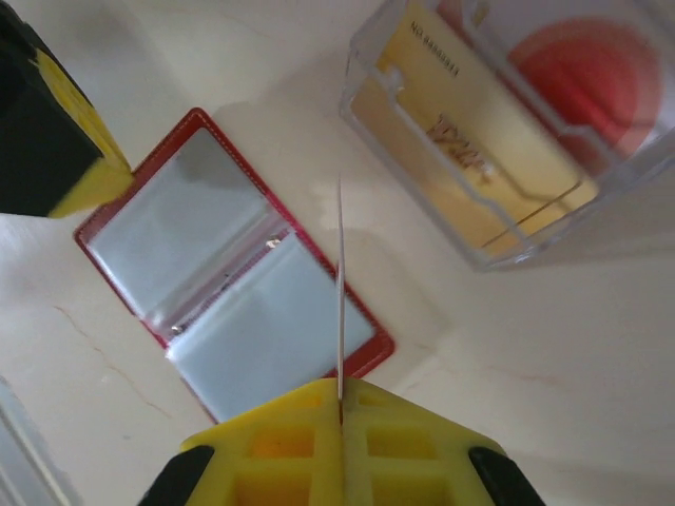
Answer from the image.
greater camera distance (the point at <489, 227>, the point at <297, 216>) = The point at <297, 216>
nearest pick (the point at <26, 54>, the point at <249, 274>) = The point at <26, 54>
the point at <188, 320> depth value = 0.217 meters
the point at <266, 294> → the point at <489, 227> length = 0.108 meters
